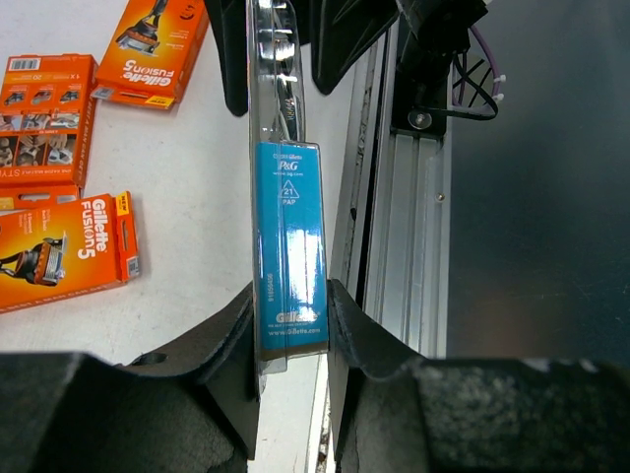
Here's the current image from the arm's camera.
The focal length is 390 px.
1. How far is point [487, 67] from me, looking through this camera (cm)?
Estimated at 51.8 centimetres.
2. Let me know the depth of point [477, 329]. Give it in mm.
I'd estimate 409 millimetres.
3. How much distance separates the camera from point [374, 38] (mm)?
Roughly 229 millimetres.
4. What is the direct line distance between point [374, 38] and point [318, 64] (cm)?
Approximately 5.2 centimetres.
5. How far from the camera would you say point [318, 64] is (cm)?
Roughly 20.2 centimetres.
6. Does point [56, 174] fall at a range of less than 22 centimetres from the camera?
No
